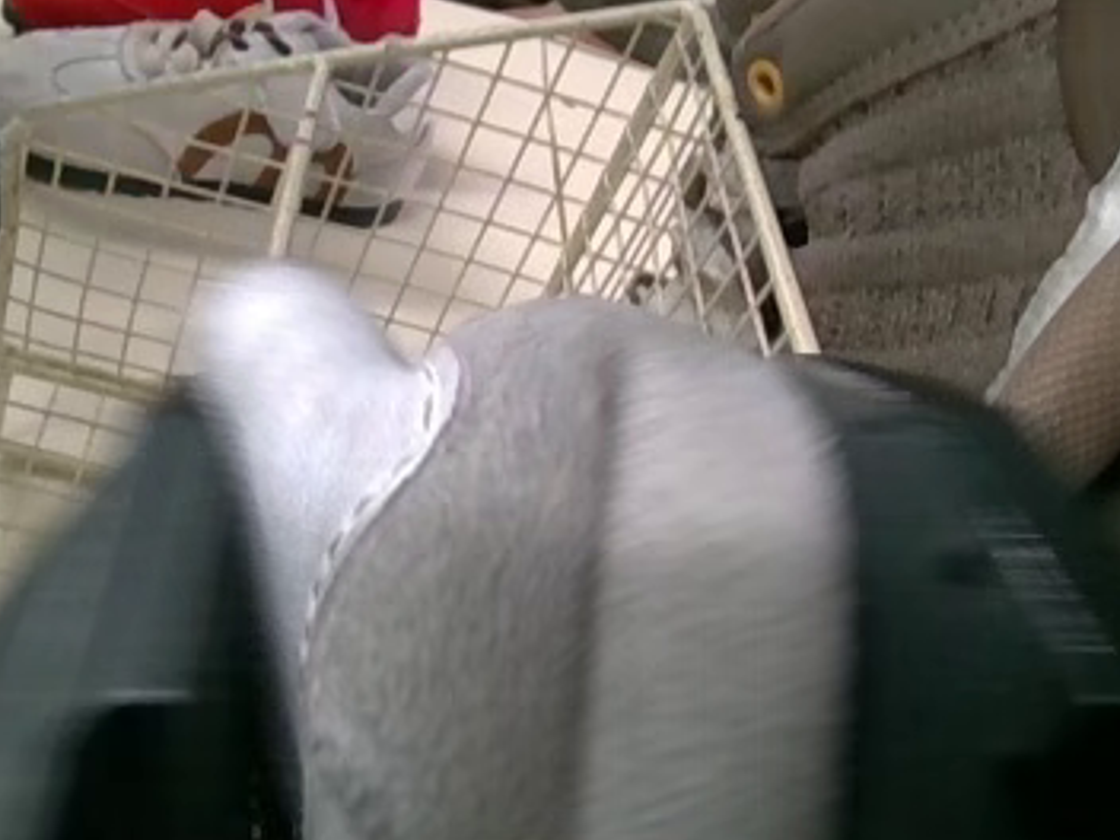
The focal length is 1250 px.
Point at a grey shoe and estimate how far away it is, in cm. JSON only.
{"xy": [548, 606], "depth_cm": 6.2}
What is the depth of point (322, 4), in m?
0.531
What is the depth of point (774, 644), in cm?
6.1
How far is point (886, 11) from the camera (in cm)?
20.0
